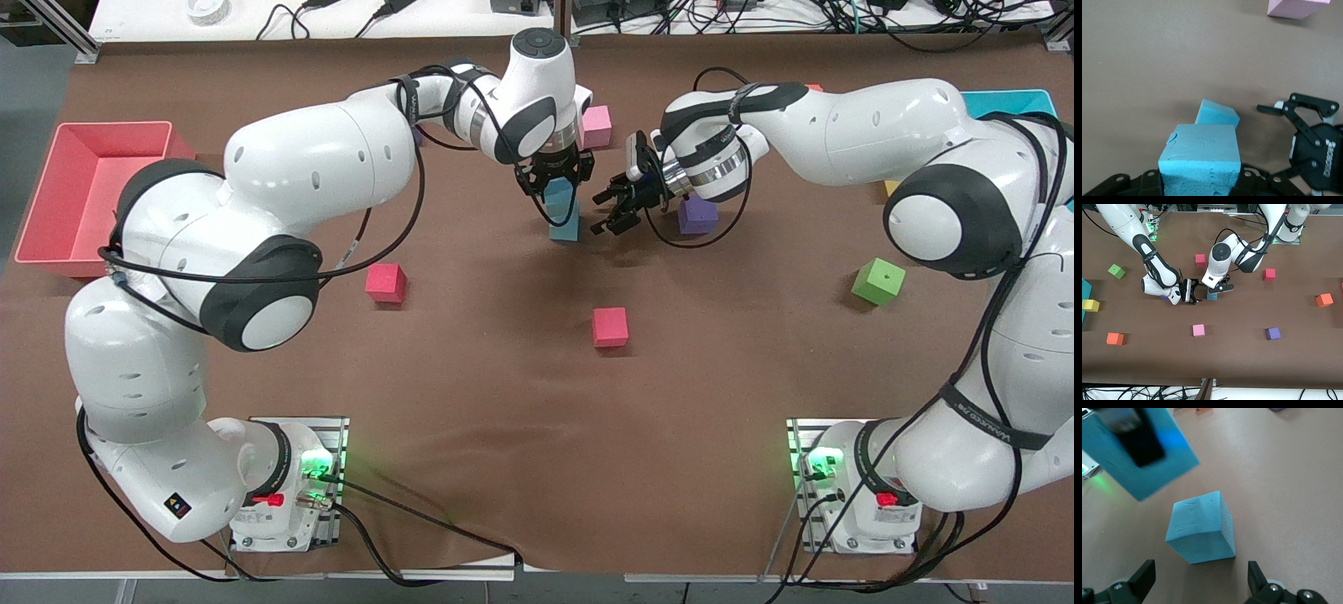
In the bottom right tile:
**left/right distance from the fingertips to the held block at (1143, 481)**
That's 2.3 in left.

